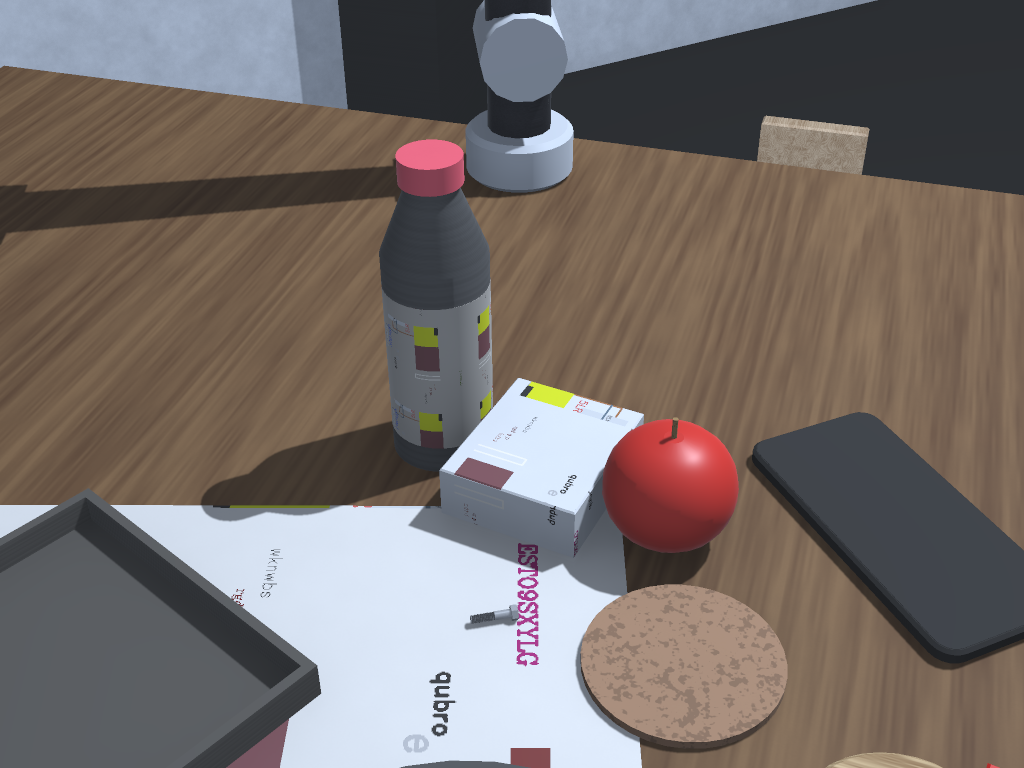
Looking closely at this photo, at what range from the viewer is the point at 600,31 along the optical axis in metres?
3.35

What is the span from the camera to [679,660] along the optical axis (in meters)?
0.53

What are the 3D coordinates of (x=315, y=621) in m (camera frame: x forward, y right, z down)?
(0.553, -0.086, 0.103)

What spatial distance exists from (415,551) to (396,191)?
14.10 inches

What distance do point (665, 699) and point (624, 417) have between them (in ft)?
0.51

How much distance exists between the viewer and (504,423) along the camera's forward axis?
61.9cm

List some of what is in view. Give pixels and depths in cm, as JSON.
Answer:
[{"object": "coaster", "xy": [683, 666], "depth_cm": 52.6}, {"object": "box", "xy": [536, 466], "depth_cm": 59.3}]

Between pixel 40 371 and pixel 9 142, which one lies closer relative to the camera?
pixel 40 371

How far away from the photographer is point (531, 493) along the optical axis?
577 millimetres

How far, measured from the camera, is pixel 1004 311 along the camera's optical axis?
748 mm

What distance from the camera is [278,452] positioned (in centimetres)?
64.8

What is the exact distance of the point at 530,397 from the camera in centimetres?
63.6

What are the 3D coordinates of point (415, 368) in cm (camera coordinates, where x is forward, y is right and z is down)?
(59.9, -4.6, -0.7)

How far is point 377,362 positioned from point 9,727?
0.929ft

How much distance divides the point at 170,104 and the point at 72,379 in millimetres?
367

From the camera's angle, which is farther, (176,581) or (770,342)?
(770,342)

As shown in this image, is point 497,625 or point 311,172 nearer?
point 497,625

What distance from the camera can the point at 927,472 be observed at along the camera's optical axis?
0.62 meters
